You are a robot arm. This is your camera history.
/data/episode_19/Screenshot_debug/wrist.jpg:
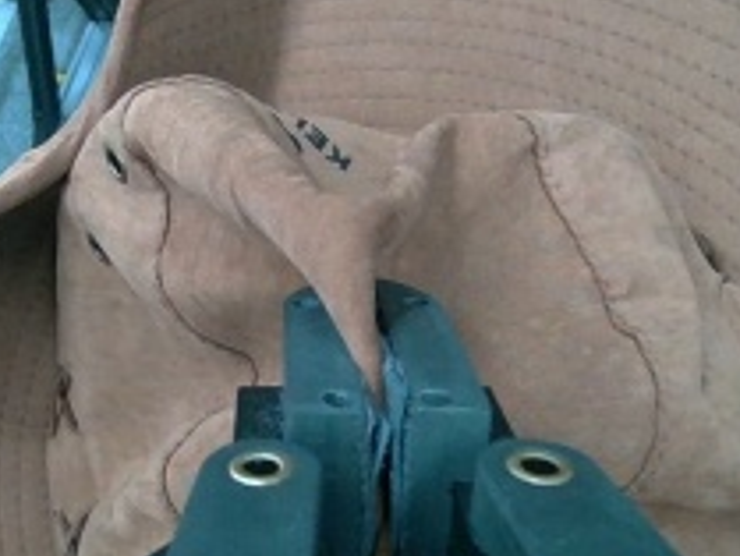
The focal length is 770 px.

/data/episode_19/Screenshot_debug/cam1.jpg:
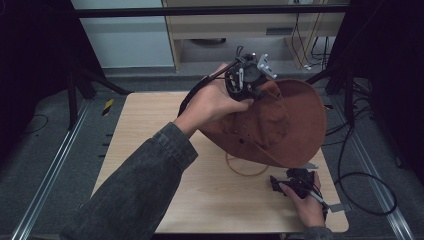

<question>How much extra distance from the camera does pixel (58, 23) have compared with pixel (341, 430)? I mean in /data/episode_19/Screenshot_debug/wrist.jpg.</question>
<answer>1.455 m</answer>
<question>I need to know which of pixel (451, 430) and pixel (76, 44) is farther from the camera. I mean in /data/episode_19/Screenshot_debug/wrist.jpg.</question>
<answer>Pixel (76, 44)</answer>
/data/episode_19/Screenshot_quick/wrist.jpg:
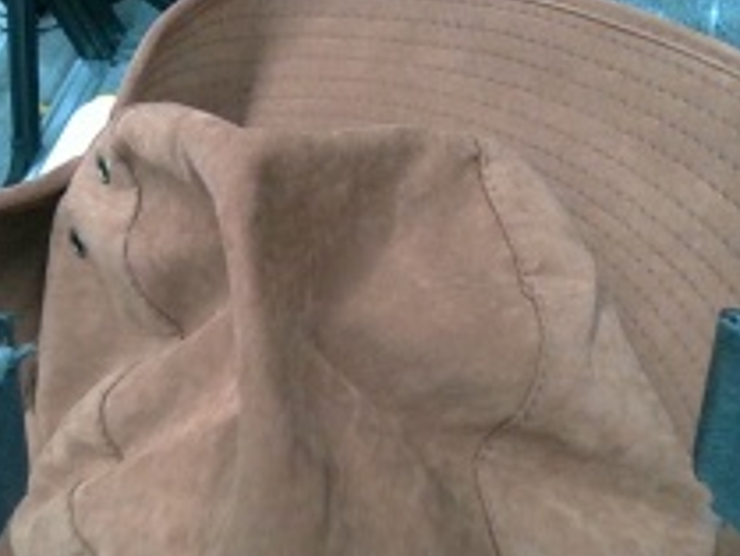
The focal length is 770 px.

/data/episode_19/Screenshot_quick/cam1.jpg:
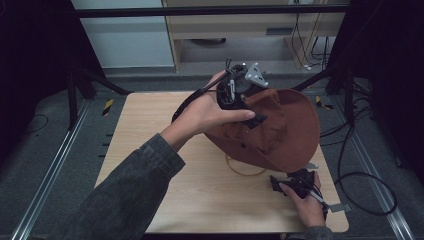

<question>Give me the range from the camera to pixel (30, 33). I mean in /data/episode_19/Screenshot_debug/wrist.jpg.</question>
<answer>1.327 m</answer>
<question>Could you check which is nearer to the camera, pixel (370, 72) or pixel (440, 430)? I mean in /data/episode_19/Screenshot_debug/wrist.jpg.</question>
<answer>Pixel (440, 430)</answer>
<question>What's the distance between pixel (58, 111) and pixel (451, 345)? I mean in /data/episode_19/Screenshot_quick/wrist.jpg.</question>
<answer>1.507 m</answer>
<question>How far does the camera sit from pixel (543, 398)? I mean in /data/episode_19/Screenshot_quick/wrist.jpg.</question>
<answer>0.167 m</answer>
